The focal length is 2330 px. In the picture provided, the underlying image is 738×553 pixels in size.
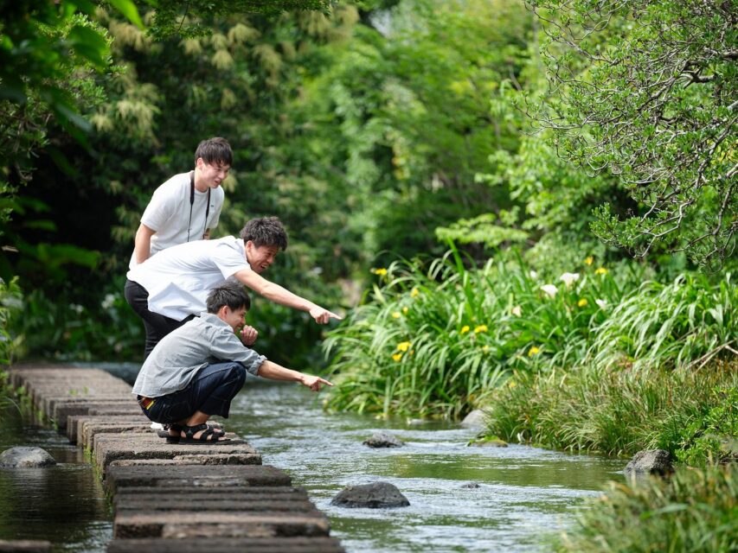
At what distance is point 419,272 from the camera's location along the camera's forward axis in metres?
26.1

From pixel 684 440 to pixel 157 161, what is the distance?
16.8m

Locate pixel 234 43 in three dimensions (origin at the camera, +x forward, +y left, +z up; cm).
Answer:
(3253, 187, 325)

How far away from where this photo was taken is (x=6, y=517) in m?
11.4

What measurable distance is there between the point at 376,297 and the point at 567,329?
4710 mm

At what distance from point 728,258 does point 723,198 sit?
5.09 feet

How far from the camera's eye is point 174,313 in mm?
14531

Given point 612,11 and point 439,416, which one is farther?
point 439,416

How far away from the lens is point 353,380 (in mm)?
24766

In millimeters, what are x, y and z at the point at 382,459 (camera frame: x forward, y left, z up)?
(16078, -95, -1260)

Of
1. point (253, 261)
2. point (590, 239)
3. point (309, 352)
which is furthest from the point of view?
point (309, 352)

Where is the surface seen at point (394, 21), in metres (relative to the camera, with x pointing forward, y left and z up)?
(59.19, -0.64, 6.48)

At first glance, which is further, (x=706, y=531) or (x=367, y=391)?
(x=367, y=391)

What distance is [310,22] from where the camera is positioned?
1313 inches

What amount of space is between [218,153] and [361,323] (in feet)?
37.3

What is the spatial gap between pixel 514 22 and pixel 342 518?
3137 cm

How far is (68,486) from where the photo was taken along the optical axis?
43.9 feet

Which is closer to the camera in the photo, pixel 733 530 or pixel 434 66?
pixel 733 530

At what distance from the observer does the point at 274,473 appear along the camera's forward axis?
11.3 metres

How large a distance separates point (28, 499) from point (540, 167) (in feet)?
46.1

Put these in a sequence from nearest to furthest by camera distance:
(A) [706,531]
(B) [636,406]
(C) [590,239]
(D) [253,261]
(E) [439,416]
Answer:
1. (A) [706,531]
2. (D) [253,261]
3. (B) [636,406]
4. (E) [439,416]
5. (C) [590,239]

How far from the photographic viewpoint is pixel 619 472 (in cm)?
1468

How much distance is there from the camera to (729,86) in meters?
14.5
